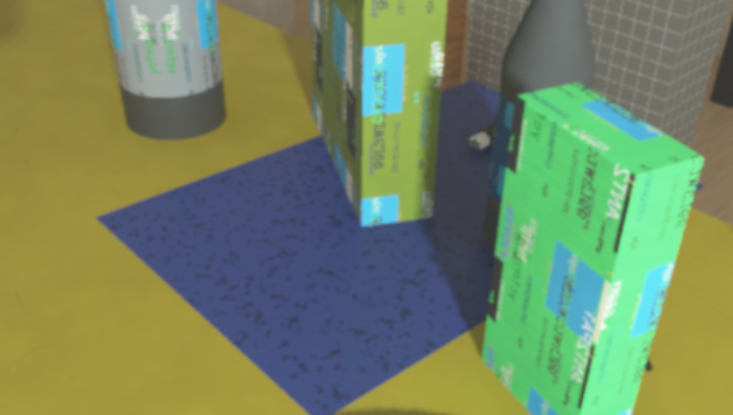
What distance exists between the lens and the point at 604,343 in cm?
39.2

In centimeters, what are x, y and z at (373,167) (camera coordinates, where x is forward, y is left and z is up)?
(59.3, -0.6, 2.8)

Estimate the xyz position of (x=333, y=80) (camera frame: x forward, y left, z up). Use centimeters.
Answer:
(65.4, 2.5, 9.9)

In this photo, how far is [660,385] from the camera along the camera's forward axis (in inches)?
18.89

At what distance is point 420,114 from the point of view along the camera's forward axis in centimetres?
58.0

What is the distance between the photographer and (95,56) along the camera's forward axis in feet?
2.882

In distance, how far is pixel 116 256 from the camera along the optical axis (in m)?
0.584

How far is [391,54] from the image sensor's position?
21.68 inches

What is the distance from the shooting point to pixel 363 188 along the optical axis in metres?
0.600

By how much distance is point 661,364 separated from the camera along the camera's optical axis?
1.625 feet
